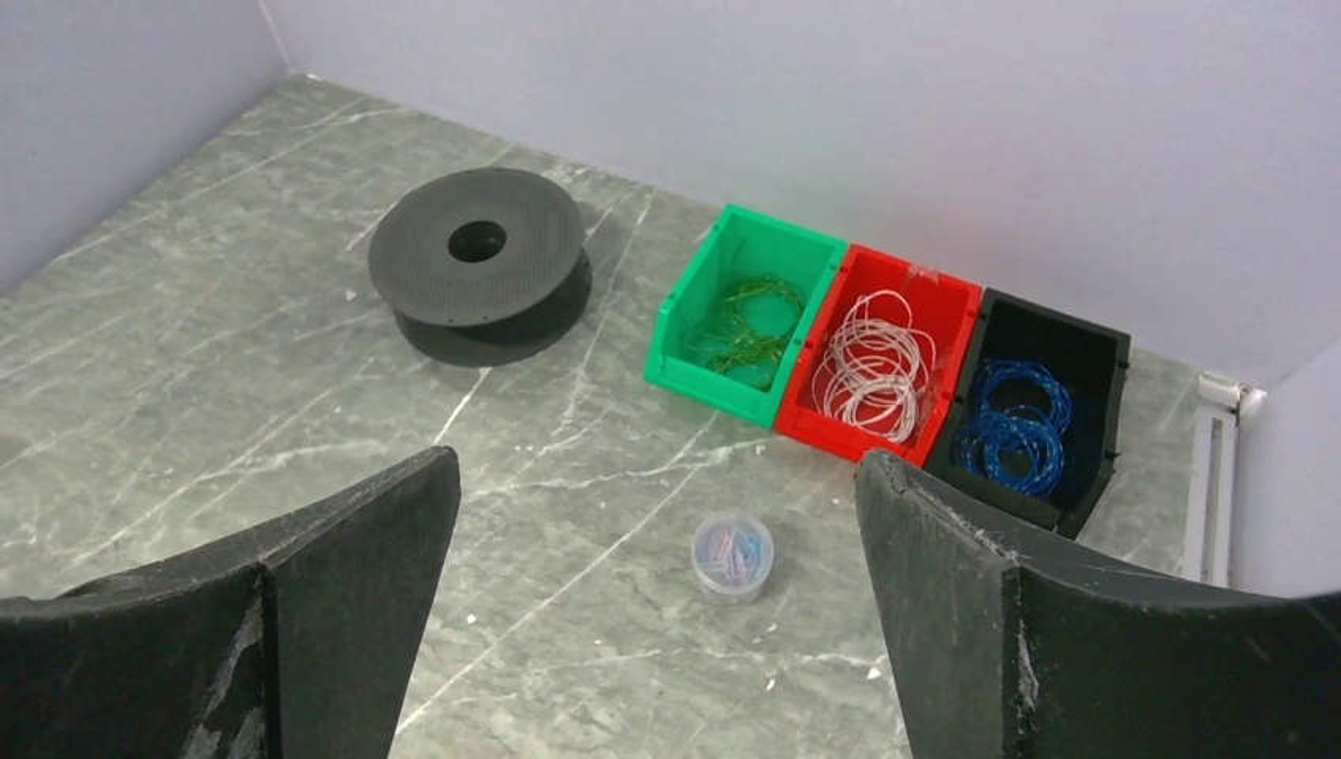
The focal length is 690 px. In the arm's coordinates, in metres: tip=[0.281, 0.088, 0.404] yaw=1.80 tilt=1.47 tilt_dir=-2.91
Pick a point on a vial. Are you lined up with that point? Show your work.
Vial: pixel (732, 554)
Going straight down, the gripper lands at: (684, 723)
Offset right in the image: about 0.035 m
Offset up in the image: about 0.107 m
Image right, in the arm's axes = (cos(yaw), sin(yaw)) = (cos(1.80), sin(1.80)) = (-0.227, 0.974)
Image up, in the arm's axes = (-sin(yaw), cos(yaw)) = (-0.974, -0.227)
Move = offset right * image right + offset up * image up = 0.035 * (-0.227, 0.974) + 0.107 * (-0.974, -0.227) = (-0.112, 0.010) m
Goal = tip + move = (0.281, 0.088) + (-0.112, 0.010) = (0.169, 0.098) m
Length of the move = sqrt((-0.112)^2 + 0.010^2) = 0.112 m
Lined up (within 0.02 m)? 0.112 >= 0.02, so no
